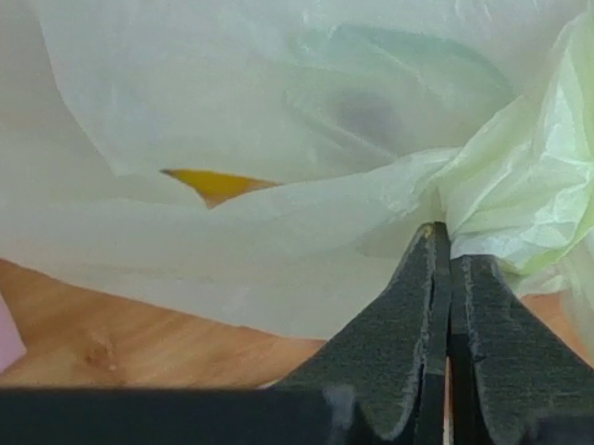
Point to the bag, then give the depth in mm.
[210, 47], 177 millimeters

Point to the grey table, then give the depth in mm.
No grey table visible

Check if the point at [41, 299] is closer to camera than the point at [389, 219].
No

